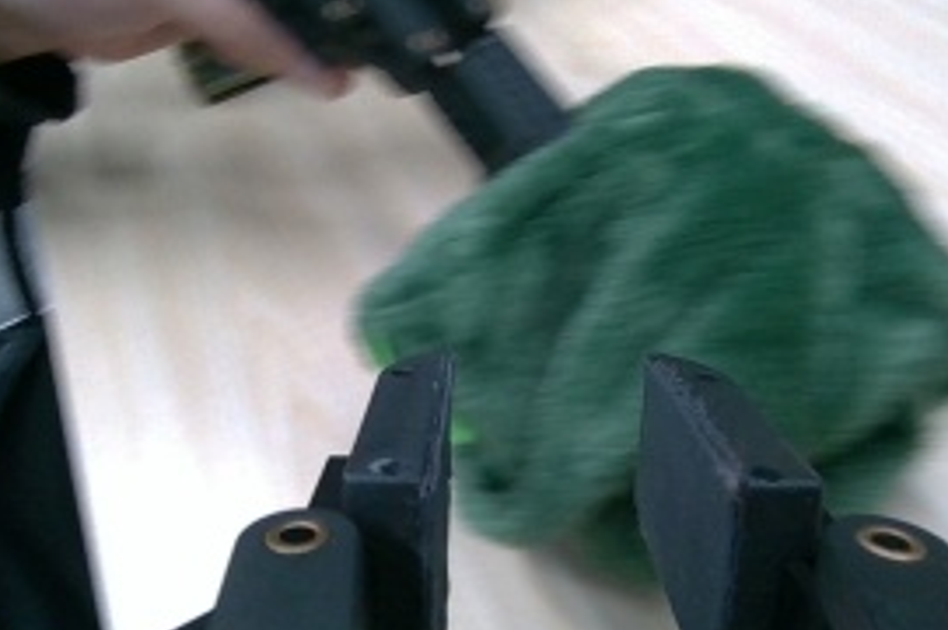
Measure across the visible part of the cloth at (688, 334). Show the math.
Physical size ≈ 11.9 cm
Edge pixels: (467, 509), (890, 175)
Size in the image = √((890 - 467)² + (509 - 175)²) = 539 px
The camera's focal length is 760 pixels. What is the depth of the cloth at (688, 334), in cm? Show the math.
Depth = focal length × physical size / size in the image = 760 × 11.9 / 539 = 16.8 cm
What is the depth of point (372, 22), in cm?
19.4
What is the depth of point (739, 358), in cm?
14.8
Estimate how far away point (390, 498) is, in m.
0.07
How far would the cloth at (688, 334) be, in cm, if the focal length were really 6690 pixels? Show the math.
Depth = focal length × physical size / size in the image = 6690 × 11.9 / 539 = 147.7 cm
